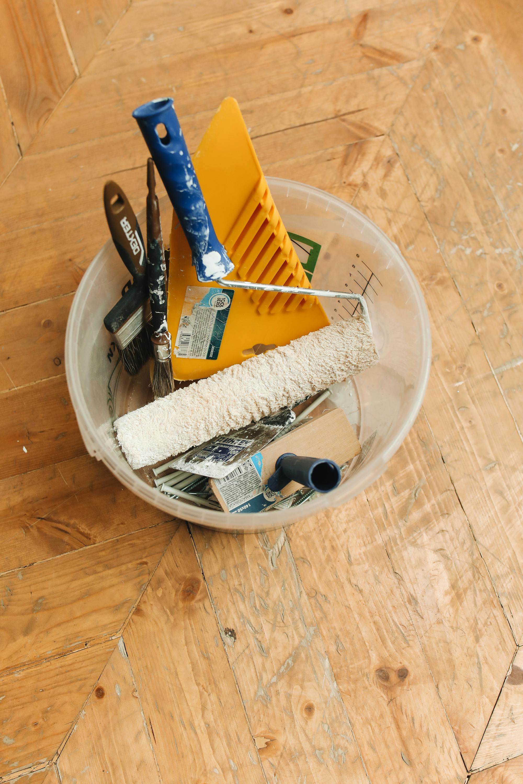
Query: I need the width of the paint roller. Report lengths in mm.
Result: 233 millimeters
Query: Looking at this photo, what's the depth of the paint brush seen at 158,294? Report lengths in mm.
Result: 568 millimeters
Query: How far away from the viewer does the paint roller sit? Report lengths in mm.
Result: 622 millimeters
